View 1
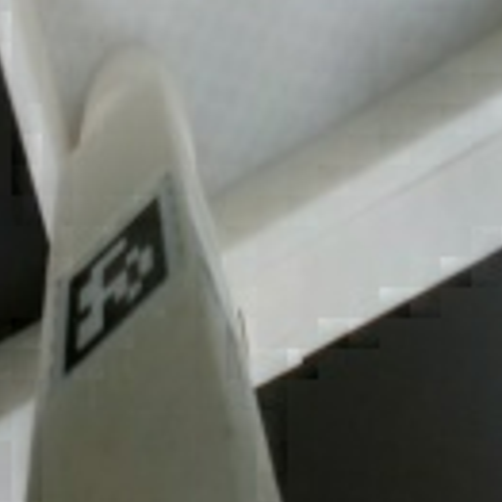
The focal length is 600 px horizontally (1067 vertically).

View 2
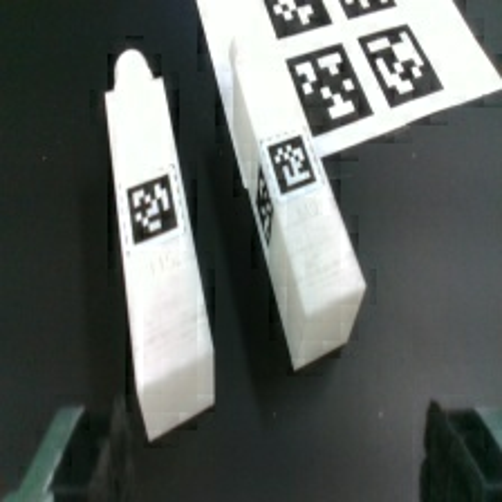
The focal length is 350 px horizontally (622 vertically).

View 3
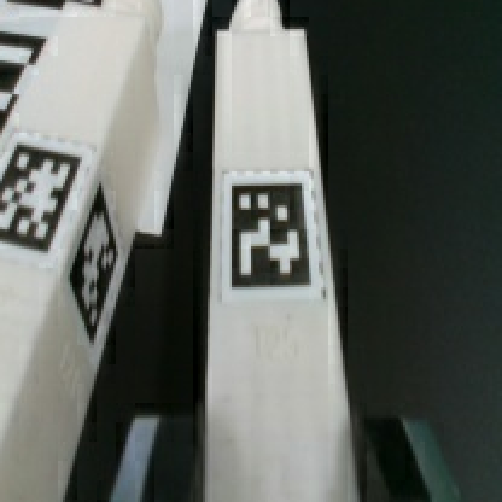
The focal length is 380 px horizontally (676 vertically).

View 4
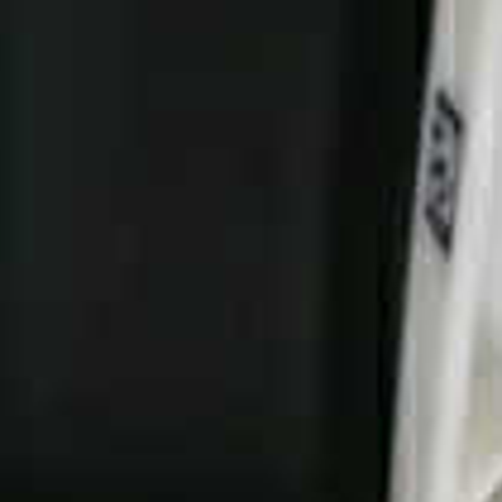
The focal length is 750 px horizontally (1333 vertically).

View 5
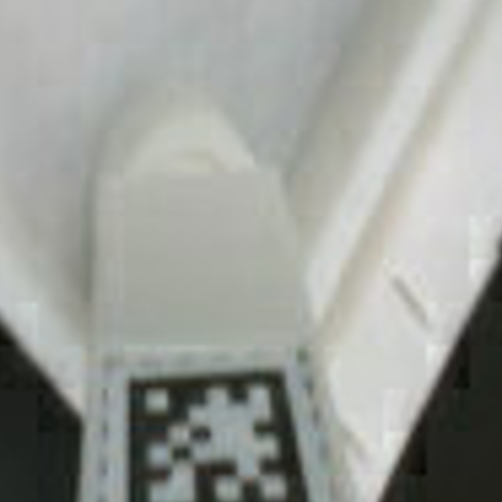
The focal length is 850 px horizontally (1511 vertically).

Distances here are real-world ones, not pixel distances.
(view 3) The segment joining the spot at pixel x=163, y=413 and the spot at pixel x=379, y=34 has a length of 142 millimeters.
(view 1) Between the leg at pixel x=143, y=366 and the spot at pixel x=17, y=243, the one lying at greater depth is the spot at pixel x=17, y=243.
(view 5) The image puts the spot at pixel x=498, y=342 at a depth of 219 millimeters.
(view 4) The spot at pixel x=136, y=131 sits 197 millimeters from the camera.
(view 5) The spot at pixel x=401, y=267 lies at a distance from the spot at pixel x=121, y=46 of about 63 millimeters.
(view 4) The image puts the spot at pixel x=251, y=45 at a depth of 194 millimeters.
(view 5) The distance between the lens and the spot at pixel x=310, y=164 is 193 millimeters.
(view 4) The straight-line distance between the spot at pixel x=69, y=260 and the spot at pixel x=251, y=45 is 59 millimeters.
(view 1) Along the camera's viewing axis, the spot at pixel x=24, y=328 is 197 millimeters out.
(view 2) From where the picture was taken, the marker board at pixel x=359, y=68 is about 262 millimeters away.
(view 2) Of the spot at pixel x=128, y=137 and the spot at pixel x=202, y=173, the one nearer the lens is the spot at pixel x=128, y=137.
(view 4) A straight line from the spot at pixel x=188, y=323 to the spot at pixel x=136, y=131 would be 34 millimeters long.
